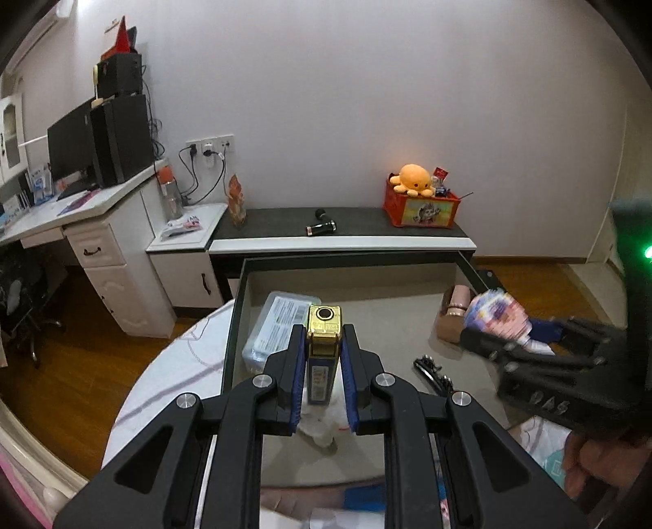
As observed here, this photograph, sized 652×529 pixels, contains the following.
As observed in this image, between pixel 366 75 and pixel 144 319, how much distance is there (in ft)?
4.924

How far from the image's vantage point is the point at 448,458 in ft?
0.161

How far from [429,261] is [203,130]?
1144 millimetres

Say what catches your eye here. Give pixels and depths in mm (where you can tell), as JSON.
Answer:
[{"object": "orange plush octopus", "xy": [416, 181], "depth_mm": 983}, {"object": "grey storage tray", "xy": [366, 285], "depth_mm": 311}, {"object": "low dark-topped cabinet", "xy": [346, 227], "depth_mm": 1086}, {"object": "black microphone", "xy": [319, 227], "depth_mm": 1010}, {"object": "monitor", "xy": [69, 146]}, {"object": "black hair clip", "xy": [431, 368], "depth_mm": 220}]

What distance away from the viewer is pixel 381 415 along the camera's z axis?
0.209 feet

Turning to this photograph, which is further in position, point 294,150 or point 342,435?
point 294,150

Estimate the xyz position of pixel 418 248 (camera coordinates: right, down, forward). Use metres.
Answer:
(0.405, -0.083, 0.979)

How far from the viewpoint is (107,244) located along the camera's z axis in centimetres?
68.4

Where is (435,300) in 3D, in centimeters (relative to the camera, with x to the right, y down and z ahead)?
(15.4, 4.3, 31.1)

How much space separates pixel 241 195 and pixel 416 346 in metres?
0.998

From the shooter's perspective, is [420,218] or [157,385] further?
[420,218]

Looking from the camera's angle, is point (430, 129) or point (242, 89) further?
point (430, 129)

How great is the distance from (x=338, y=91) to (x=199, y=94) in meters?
0.632

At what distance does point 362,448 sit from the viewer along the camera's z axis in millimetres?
170

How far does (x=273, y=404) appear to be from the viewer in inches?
2.69

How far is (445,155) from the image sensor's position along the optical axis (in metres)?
1.103

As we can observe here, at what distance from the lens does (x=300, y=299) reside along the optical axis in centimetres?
26.4

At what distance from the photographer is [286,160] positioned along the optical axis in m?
1.101
